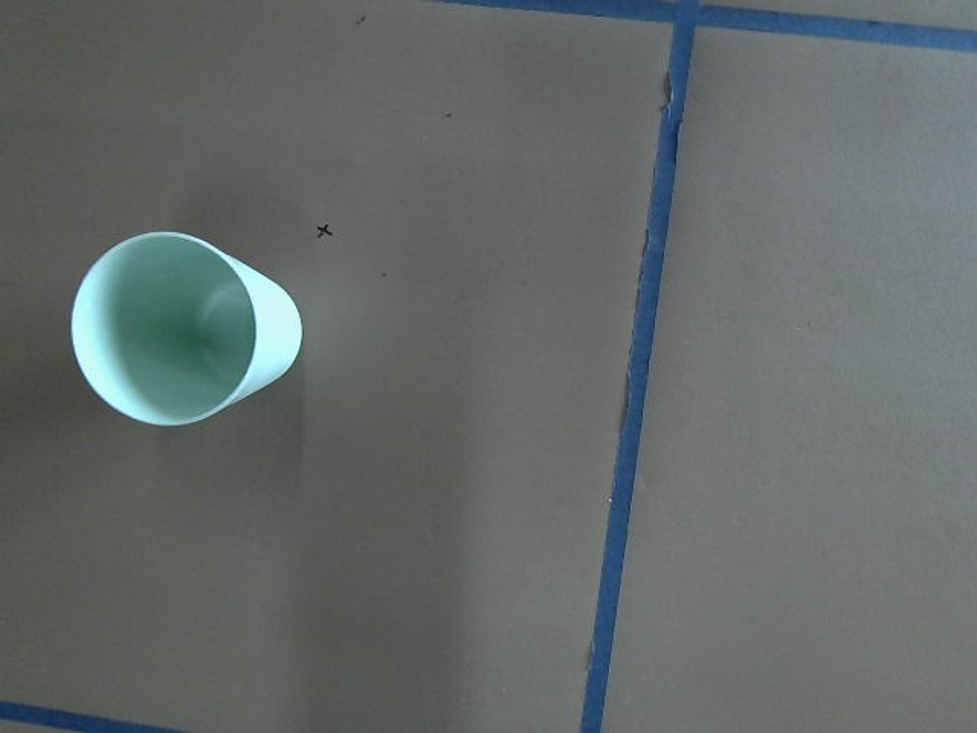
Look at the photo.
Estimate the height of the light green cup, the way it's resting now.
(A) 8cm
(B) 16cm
A
